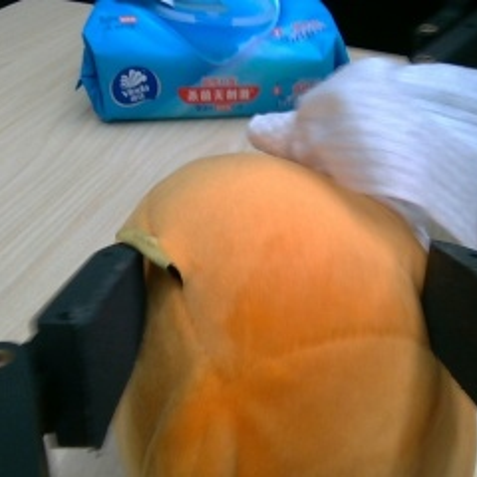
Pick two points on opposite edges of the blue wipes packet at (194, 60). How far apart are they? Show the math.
Actual span ≈ 19.6 cm
Endpoints: (84, 60), (348, 60)
Span in the image = 348 - 84 = 264 px
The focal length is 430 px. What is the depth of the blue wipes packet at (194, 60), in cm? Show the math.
Depth = focal length * actual span / span in the image = 430 * 19.6 / 264 = 31.9 cm
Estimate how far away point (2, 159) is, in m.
0.305
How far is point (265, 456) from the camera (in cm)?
8.1
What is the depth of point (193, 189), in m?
0.099
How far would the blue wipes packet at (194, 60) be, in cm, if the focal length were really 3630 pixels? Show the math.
Depth = focal length * actual span / span in the image = 3630 * 19.6 / 264 = 269.5 cm
